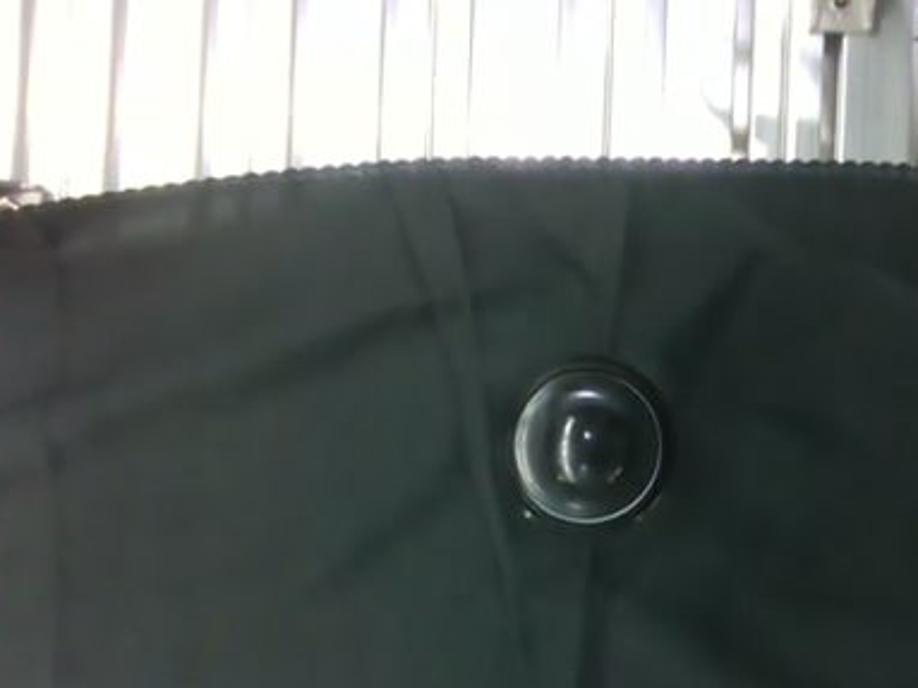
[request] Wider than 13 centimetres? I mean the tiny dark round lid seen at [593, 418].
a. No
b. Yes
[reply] a
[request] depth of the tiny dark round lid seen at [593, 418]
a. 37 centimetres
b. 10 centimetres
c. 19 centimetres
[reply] a
